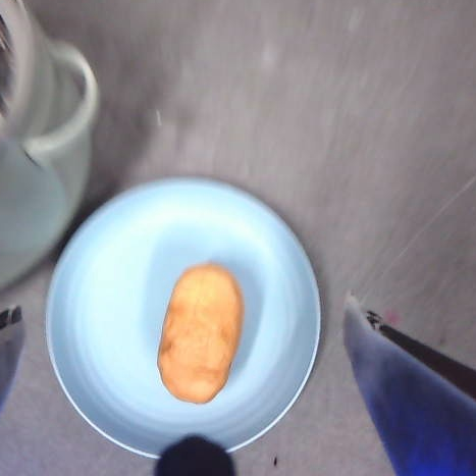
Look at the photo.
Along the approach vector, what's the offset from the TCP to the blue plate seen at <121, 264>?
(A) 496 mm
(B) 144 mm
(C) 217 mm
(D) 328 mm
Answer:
C
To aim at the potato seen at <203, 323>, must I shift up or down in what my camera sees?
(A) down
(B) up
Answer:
A
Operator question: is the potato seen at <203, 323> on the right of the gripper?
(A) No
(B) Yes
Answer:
B
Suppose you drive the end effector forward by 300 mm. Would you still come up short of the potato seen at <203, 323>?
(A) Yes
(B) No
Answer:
B
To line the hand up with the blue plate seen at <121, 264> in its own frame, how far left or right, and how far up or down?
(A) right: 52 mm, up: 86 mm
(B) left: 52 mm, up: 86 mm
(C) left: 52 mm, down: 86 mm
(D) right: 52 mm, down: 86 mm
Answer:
C
